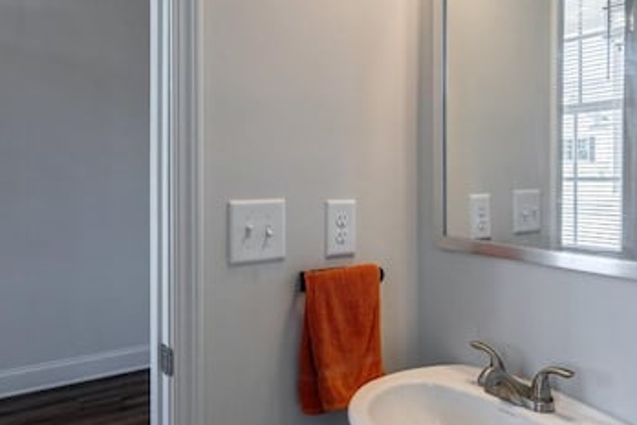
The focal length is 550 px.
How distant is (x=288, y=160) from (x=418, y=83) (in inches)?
17.9

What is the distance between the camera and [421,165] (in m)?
1.50

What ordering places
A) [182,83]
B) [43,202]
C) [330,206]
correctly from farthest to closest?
[43,202], [330,206], [182,83]

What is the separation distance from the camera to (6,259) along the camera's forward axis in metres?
3.15

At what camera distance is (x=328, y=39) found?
1.32 meters

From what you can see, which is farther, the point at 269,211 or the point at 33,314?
the point at 33,314

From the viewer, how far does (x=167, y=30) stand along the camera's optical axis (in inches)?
44.0

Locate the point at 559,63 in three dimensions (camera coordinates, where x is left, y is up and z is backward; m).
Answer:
(-0.53, 0.33, -1.20)

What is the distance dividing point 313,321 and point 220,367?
228 millimetres

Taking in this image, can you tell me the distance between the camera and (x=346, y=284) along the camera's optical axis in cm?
135

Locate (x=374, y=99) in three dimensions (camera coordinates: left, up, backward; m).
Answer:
(-0.15, 0.30, -1.42)

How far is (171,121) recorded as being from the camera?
112 centimetres

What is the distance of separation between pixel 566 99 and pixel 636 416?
25.1 inches

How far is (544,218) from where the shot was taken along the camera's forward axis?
48.7 inches

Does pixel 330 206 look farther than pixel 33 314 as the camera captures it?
No

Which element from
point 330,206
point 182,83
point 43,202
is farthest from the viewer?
point 43,202

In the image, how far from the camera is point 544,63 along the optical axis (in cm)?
123

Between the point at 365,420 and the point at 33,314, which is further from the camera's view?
the point at 33,314

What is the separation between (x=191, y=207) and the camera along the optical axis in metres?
1.15

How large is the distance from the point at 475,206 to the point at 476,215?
0.08ft

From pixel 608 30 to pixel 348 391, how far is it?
3.18 ft

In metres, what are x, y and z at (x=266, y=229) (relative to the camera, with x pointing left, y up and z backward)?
(0.12, -0.04, -1.26)

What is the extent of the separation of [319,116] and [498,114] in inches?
17.4
